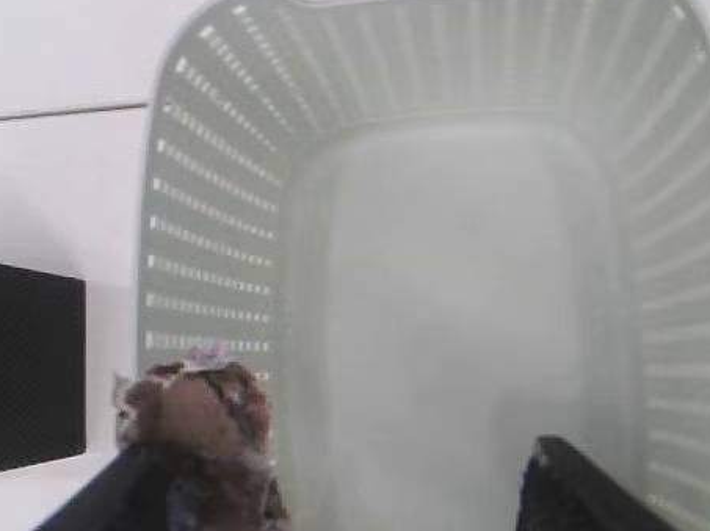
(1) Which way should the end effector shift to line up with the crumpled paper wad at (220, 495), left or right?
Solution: Left.
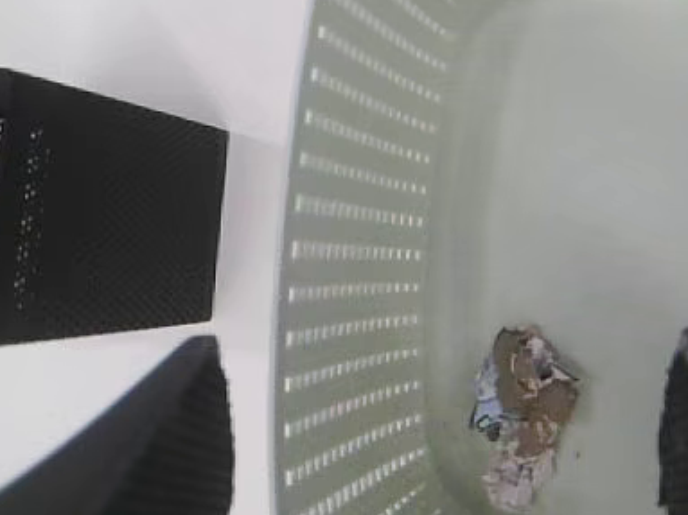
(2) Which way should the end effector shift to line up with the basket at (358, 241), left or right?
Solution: Left.
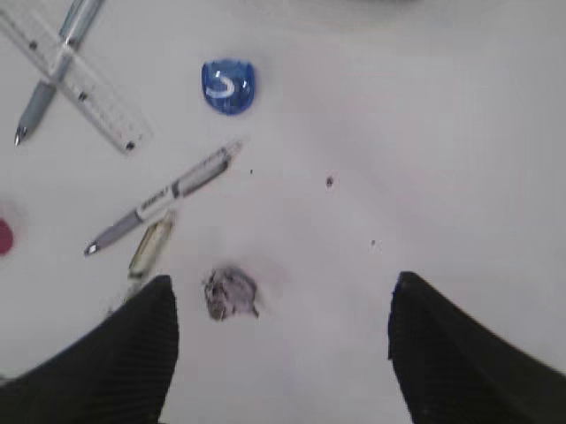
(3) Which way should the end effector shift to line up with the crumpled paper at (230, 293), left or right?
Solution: Left.
